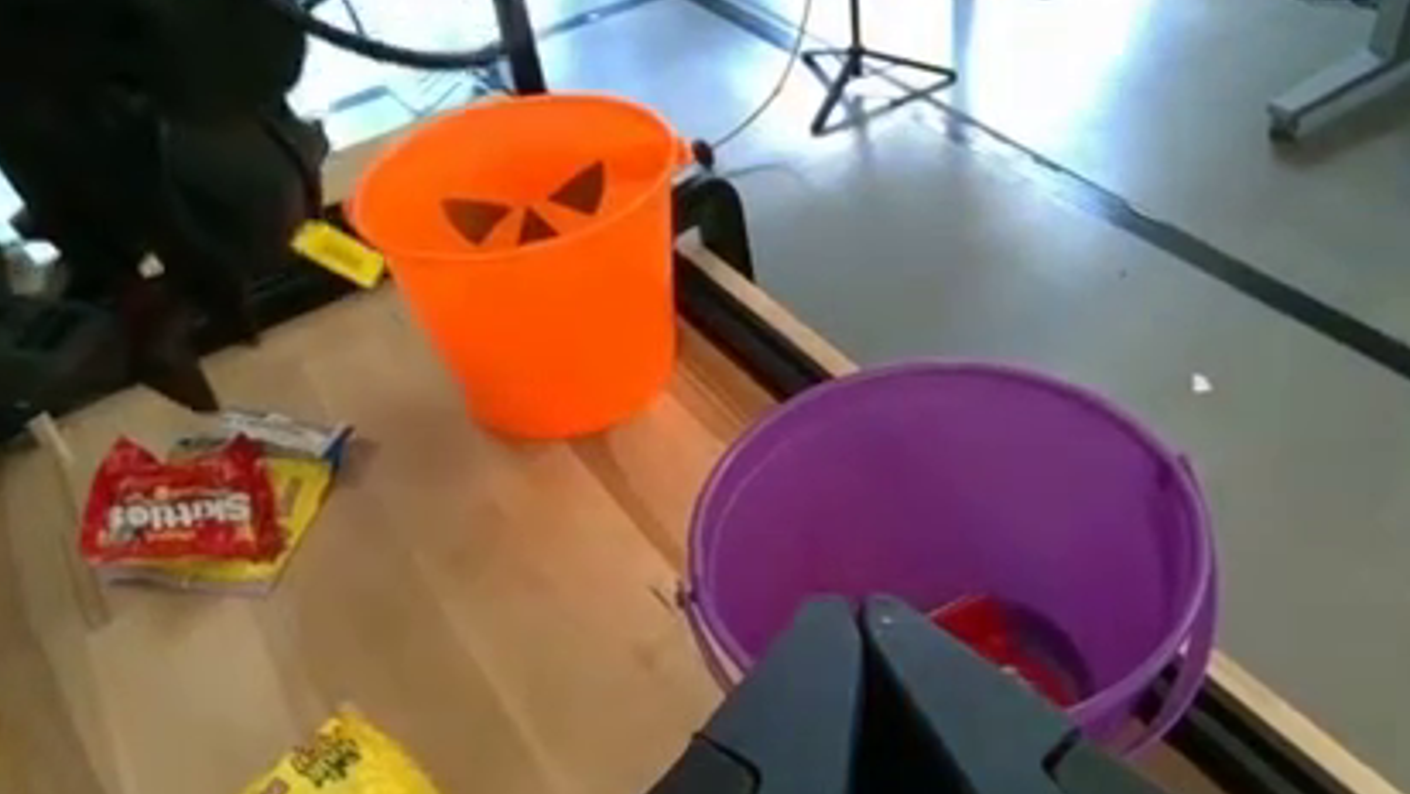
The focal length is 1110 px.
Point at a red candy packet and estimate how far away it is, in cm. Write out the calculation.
Location: (172, 508)
Edges: (86, 502), (270, 497)
Apparent size = √((270 - 86)² + (502 - 497)²) = 184 px
Actual size ≈ 7.7 cm
Depth = focal length · actual size / apparent size = 1110 · 7.7 / 184 = 46.5 cm
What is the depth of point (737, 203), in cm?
64.2
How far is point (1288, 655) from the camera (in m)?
1.399
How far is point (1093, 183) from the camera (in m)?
2.268
